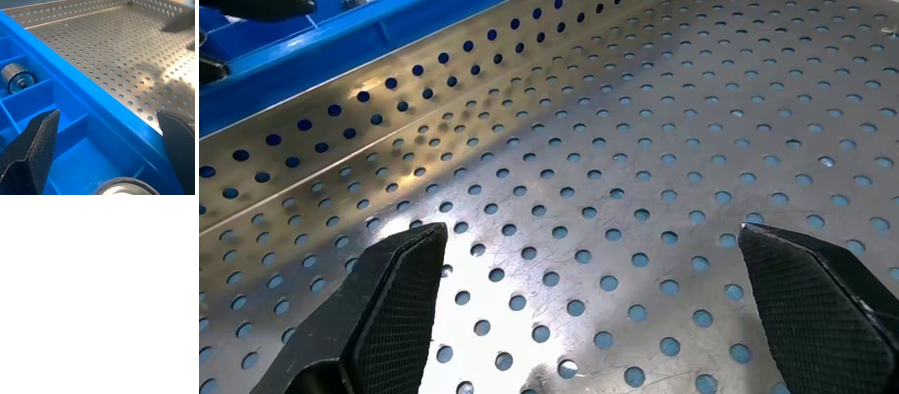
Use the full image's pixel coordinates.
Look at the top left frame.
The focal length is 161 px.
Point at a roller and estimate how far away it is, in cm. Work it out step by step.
Location: (18, 77)
Edges: (3, 82), (28, 71)
Size in the image = sqrt((28 - 3)^2 + (82 - 71)^2) = 27 px
Actual size: about 2.8 cm
Distance from the camera = focal length * actual size / size in the image = 161 * 2.8 / 27 = 16.7 cm
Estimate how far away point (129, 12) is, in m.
0.446
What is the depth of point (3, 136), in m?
0.137
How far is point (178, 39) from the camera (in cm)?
34.3
